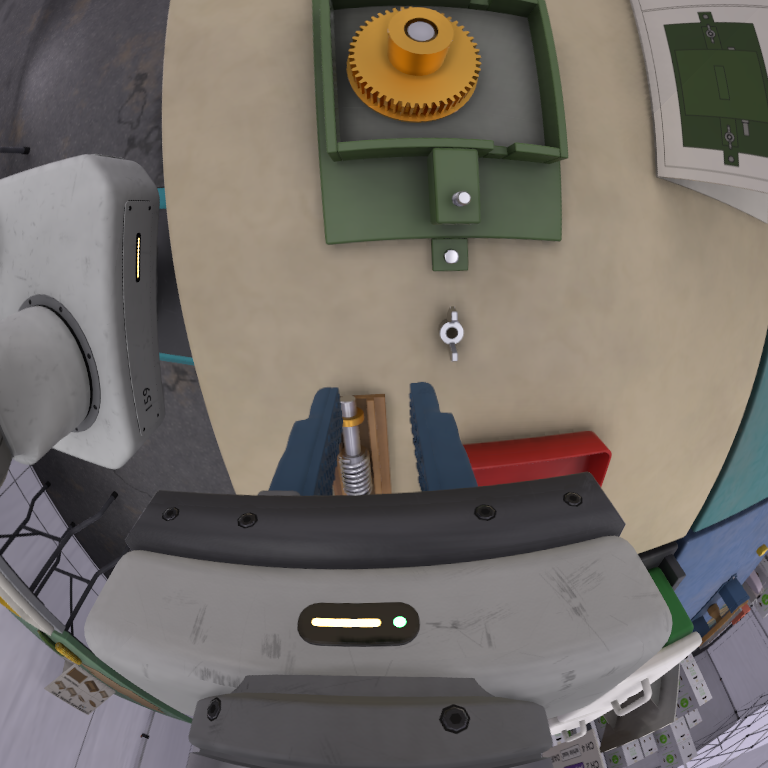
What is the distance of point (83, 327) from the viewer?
0.25 m

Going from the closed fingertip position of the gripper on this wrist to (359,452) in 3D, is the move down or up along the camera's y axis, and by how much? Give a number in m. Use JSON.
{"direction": "down", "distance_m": 0.042}

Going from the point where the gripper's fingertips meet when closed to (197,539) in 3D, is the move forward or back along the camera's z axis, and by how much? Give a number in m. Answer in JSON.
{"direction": "back", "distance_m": 0.101}

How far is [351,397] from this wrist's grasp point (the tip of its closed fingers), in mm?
86

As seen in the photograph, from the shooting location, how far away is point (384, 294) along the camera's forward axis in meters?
0.23

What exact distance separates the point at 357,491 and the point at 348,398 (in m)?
0.08

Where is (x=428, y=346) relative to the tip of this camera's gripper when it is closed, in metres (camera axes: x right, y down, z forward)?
(0.035, -0.036, 0.085)

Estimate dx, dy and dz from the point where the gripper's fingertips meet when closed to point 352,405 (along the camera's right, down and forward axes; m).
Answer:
(-0.018, 0.006, 0.080)

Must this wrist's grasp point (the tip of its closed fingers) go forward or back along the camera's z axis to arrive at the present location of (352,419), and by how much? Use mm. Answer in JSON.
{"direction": "forward", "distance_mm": 79}

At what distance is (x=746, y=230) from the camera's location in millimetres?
193

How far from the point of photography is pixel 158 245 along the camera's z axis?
0.63 m

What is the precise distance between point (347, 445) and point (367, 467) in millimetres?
25

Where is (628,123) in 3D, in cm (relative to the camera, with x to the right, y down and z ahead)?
(18.6, -19.8, 17.1)

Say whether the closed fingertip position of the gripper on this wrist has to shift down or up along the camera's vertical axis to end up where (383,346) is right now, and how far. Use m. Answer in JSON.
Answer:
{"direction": "up", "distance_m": 0.036}

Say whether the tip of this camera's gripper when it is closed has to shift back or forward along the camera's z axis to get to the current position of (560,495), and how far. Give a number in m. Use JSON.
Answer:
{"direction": "back", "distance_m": 0.094}

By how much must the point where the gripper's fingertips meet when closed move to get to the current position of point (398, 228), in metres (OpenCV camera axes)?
(0.013, -0.106, 0.043)

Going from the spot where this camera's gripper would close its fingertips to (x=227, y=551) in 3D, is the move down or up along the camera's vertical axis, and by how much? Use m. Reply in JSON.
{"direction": "down", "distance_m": 0.024}

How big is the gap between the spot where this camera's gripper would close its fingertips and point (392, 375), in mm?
95

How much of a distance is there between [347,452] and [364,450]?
1.3 centimetres

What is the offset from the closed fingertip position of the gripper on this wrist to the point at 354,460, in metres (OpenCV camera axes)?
(-0.018, 0.048, 0.094)
